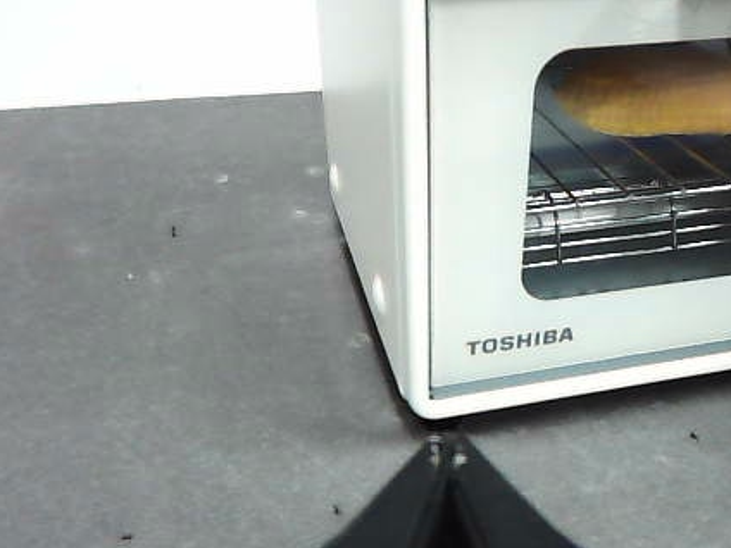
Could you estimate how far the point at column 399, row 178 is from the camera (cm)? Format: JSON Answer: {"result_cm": 25.3}
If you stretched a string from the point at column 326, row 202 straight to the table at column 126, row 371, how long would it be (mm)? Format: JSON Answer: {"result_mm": 198}
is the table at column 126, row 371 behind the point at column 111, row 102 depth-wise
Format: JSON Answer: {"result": false}
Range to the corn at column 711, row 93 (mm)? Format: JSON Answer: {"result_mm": 321}
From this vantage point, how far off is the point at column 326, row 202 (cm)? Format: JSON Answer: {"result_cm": 51.7}
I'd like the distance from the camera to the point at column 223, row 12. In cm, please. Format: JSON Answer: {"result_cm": 69.9}
